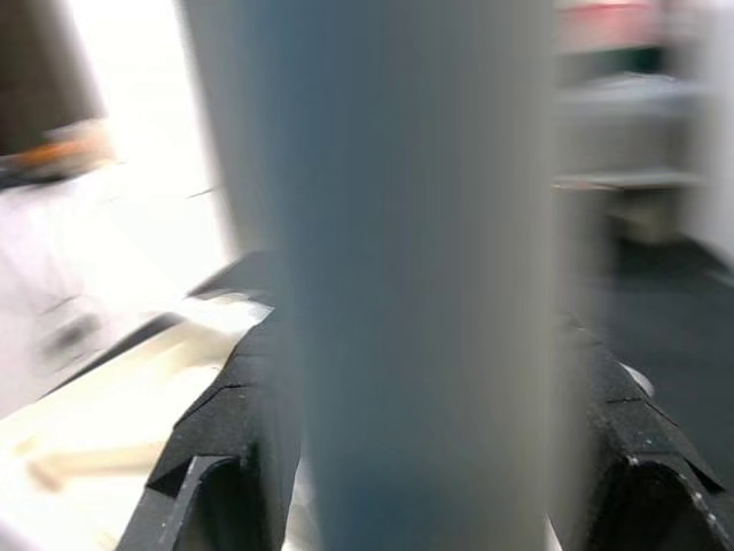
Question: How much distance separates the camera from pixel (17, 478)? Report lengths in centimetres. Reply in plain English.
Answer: The range from the camera to pixel (17, 478) is 38.0 cm.

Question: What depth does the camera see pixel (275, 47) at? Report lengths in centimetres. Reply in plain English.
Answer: From the lens, pixel (275, 47) is about 5.3 cm away.

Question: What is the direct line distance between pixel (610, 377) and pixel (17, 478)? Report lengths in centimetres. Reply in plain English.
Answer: From pixel (610, 377) to pixel (17, 478) it is 47.7 cm.

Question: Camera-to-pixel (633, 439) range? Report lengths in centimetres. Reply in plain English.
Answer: From where the picture was taken, pixel (633, 439) is about 6.2 cm away.

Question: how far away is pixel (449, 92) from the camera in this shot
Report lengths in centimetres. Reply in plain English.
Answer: The range from the camera to pixel (449, 92) is 5.0 cm.

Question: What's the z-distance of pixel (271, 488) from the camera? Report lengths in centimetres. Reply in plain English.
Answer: The camera is separated from pixel (271, 488) by 6.6 cm.

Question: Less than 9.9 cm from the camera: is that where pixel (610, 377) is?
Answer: yep

